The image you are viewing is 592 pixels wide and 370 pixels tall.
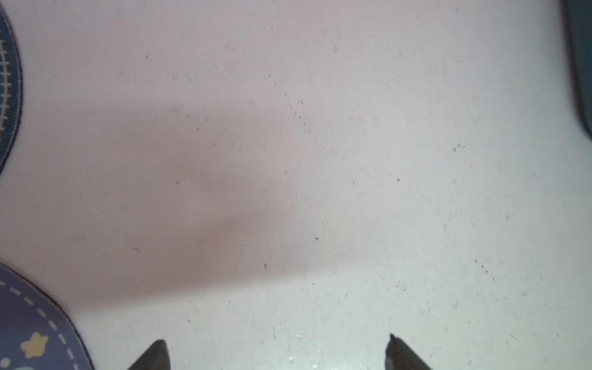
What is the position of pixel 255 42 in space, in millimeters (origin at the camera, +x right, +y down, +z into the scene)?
(-27, -86, 184)

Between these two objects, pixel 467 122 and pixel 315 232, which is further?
pixel 467 122

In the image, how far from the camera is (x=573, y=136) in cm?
25.7

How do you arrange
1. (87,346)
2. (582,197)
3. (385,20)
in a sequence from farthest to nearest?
(582,197) → (385,20) → (87,346)

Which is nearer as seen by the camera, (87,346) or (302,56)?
(87,346)

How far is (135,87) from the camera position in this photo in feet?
0.515

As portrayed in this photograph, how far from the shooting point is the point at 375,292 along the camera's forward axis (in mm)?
182

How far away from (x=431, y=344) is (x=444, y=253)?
0.057m

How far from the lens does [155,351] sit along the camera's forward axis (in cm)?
8.2

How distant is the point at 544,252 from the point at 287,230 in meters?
0.206

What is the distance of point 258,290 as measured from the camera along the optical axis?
16.0 cm

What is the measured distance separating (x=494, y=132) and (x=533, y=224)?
0.073 meters

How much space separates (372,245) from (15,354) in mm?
201

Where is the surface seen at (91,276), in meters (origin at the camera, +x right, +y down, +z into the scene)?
(-0.108, 0.045, 0.136)

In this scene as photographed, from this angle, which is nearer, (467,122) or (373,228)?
(373,228)

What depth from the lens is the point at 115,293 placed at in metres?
0.138

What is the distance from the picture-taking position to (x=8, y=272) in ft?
0.408

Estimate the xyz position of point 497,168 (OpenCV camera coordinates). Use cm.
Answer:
(15.2, -1.1, 22.7)

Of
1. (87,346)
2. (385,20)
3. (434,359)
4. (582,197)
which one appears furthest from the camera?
(582,197)

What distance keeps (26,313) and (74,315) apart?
2.1 cm

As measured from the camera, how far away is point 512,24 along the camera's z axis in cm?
25.6

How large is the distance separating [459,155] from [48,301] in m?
0.271

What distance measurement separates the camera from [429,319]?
19.1cm
